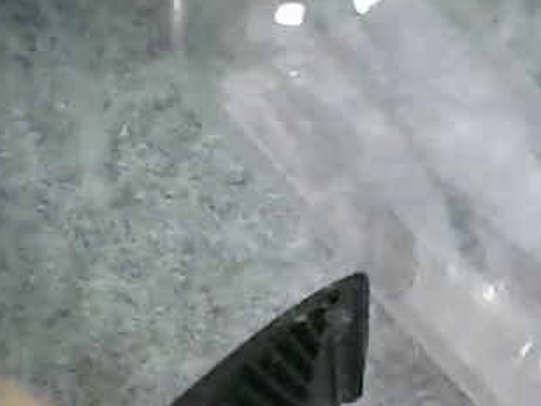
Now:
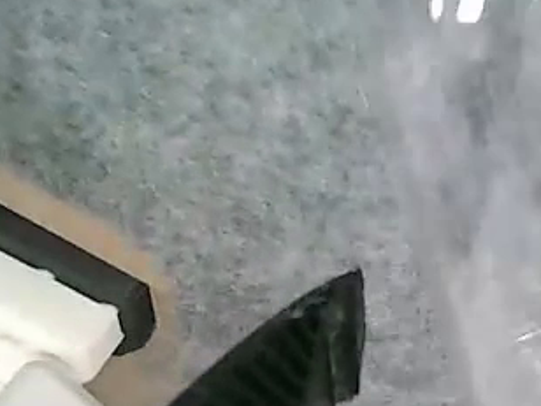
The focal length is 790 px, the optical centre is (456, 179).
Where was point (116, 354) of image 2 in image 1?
out of view
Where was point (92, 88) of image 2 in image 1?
[145, 320]
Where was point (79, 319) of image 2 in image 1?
out of view
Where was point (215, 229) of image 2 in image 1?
out of view
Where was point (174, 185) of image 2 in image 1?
out of view
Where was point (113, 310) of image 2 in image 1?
out of view
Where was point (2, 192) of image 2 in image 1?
out of view
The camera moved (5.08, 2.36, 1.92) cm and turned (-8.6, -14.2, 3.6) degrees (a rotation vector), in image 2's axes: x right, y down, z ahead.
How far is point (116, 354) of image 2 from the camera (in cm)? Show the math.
In image 1: out of view, so can't triangulate
Estimated depth ≈ 18.6 cm
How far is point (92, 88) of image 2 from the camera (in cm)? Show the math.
In image 1: (145, 320)
Lens distortion: small
Corrected for the turn = (145, 320) rotated by (8.6, 14.2, -3.6) degrees = (363, 206)
Parallax in x = 363 − 92 = 271 px
Pixels from centre = 363 − 456 = -93 px
Depth = (focal length × move right − pixels from centre × move ahead) ÷ parallax = (790 × 5.08 − (-93) × 1.92) ÷ 271 = (4013.2 − (-178.56)) ÷ 271 = 4191.76 ÷ 271 = 15.5 cm
